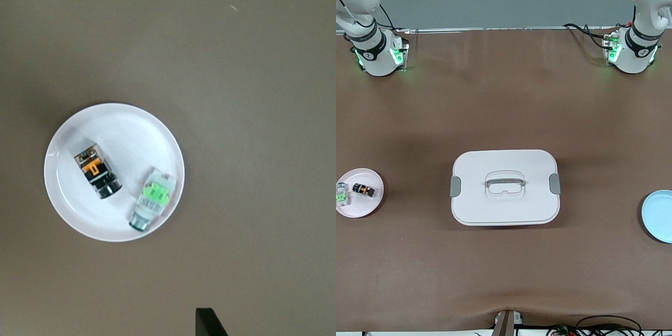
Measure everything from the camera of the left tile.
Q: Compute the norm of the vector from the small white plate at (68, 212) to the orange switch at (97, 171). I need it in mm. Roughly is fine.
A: Roughly 81 mm.
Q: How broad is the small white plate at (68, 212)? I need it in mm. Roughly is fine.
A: Roughly 186 mm.
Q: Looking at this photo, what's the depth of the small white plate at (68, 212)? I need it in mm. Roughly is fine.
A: Roughly 461 mm.
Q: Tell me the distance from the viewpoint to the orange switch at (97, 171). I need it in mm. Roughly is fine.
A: Roughly 418 mm.
